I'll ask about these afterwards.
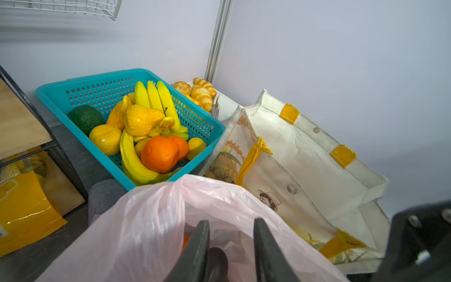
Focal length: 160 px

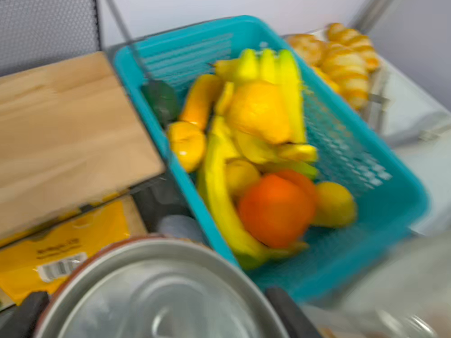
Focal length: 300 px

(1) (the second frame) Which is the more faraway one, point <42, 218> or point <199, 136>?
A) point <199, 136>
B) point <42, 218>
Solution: A
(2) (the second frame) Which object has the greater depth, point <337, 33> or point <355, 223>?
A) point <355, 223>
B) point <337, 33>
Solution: B
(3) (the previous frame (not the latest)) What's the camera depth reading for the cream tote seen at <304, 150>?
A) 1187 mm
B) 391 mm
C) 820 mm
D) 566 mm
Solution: B
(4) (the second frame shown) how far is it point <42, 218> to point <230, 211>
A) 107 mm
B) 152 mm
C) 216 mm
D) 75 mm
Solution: C
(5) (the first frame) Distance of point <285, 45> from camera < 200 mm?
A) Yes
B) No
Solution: B
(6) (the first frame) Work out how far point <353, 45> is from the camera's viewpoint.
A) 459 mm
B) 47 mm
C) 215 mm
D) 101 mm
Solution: A
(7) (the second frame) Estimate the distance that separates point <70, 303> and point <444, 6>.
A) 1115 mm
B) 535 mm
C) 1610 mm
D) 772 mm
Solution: D
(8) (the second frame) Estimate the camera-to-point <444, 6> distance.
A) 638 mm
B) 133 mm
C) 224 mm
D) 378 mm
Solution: A
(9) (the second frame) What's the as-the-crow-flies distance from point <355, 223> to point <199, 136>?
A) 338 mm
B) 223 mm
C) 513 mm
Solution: B
